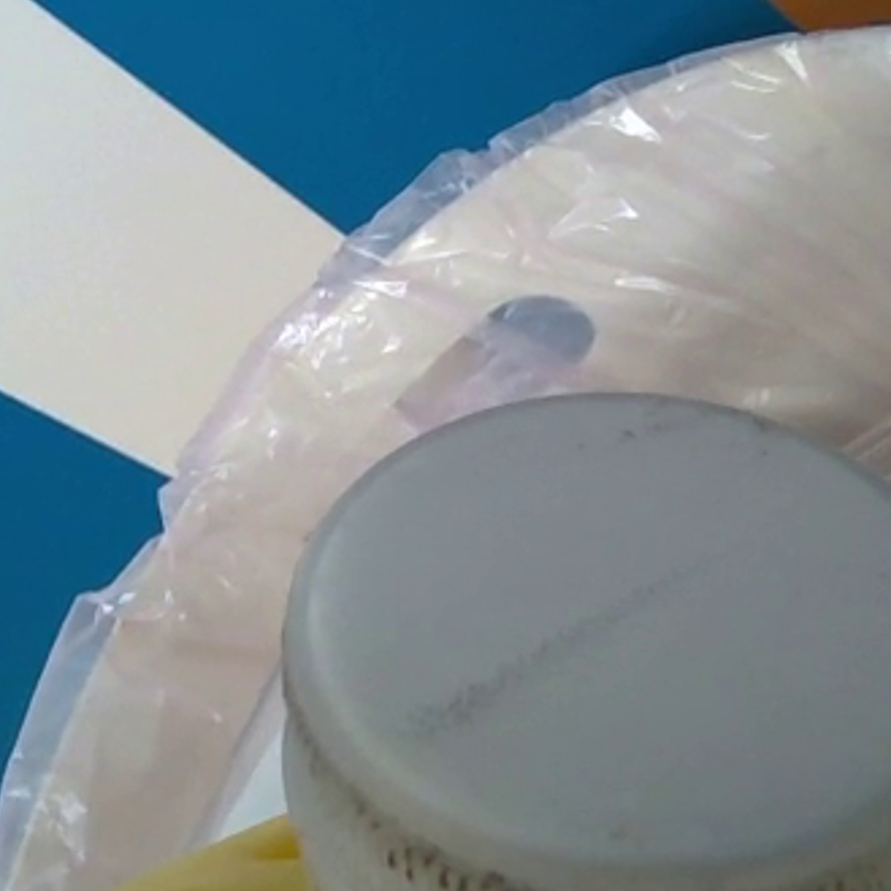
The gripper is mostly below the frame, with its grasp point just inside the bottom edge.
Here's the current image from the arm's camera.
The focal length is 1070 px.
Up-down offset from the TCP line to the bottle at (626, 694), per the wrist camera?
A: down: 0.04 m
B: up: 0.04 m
B
